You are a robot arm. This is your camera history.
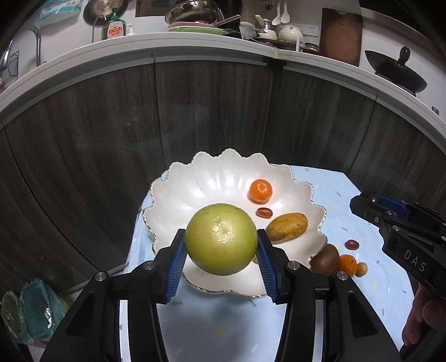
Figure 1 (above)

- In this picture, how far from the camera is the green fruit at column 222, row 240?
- around 89 millimeters
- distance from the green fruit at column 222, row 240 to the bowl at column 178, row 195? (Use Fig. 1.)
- around 229 millimeters
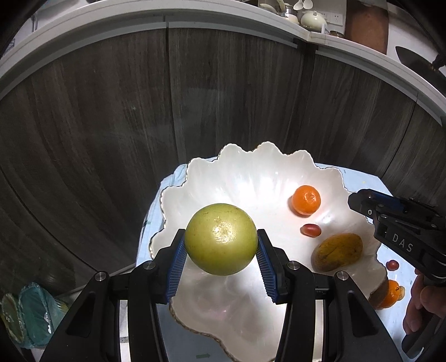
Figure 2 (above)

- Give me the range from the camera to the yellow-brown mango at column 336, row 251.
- around 165 millimeters
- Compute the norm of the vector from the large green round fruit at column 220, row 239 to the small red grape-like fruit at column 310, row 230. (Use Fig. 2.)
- around 178 millimeters
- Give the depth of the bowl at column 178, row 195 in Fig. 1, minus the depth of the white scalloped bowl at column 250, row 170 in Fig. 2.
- 46 millimeters
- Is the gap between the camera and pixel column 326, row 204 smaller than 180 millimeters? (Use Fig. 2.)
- nope
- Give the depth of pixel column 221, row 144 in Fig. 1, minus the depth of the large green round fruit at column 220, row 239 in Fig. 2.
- 492 millimeters
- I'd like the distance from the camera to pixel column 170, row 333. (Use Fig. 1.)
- around 158 millimeters
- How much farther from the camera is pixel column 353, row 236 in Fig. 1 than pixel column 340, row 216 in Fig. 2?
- 60 millimeters
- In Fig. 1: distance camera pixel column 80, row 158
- around 301 millimeters
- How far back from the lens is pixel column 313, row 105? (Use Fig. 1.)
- around 466 millimeters
